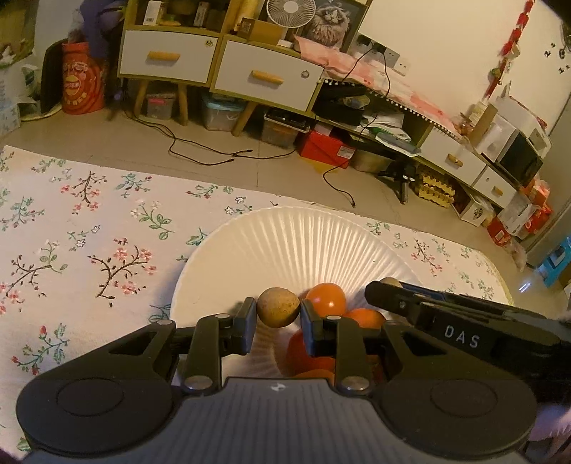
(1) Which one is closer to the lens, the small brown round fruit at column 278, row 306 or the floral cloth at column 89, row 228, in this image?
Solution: the small brown round fruit
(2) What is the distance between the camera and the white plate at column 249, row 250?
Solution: 18.6 centimetres
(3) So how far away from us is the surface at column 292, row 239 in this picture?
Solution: 20.8 centimetres
